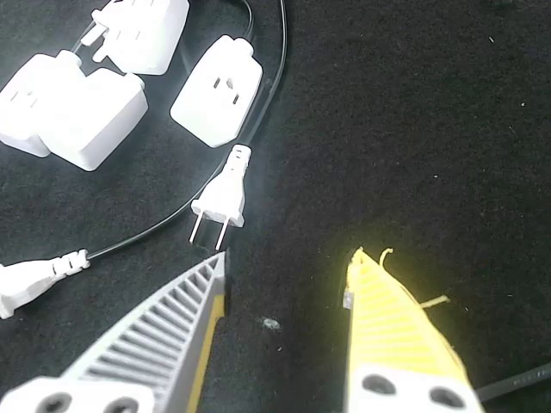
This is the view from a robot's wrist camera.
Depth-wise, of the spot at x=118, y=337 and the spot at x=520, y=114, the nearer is the spot at x=118, y=337.
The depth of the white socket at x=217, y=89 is 7 inches.
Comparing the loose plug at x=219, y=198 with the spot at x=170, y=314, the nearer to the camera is the spot at x=170, y=314.
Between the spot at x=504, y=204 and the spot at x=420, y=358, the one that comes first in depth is the spot at x=420, y=358.
